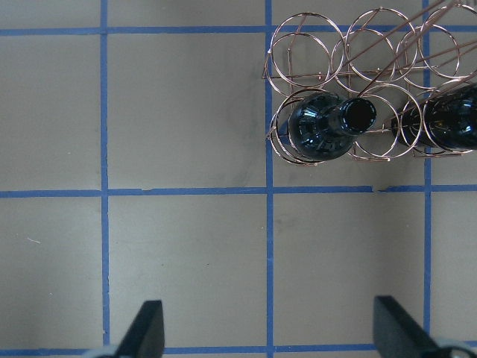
What move in the plane perpendicular to the gripper's axis makes the tool tip face the bottle at x=325, y=122 head-on, in inches?
3in right, 4in up

Along the tool's pointing axis, how far past the tip is the bottle at x=325, y=122, in inches?
6in

